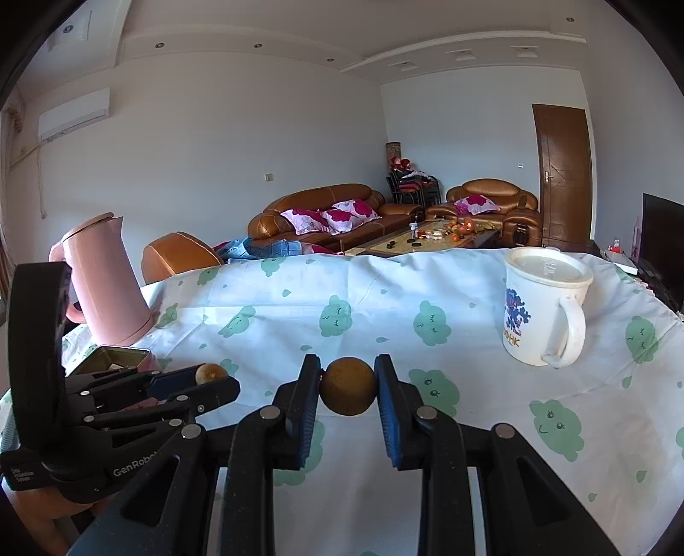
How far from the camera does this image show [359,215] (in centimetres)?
288.7

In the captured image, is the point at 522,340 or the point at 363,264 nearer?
the point at 522,340

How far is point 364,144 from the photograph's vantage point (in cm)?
370.7

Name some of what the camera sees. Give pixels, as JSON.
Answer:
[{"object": "pink kettle", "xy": [105, 278]}]

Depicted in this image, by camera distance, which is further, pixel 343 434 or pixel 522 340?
pixel 522 340

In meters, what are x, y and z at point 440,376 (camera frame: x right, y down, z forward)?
(0.087, 0.075, 0.220)

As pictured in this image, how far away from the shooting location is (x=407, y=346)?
10.73 inches

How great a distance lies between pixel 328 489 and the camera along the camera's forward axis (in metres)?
0.138

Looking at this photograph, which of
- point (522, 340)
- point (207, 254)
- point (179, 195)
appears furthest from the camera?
point (179, 195)

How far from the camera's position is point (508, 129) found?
271.4cm

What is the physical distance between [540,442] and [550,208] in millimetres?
4138

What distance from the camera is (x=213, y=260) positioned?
4.027 ft

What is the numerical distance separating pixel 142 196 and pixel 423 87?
4.308 metres

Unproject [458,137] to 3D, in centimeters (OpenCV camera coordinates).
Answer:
(177.6, -244.4, 328.6)

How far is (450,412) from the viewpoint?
0.182 m

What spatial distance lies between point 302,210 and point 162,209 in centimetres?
143.0

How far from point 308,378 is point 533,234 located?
126.33 inches

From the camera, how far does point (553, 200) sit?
8.940 feet
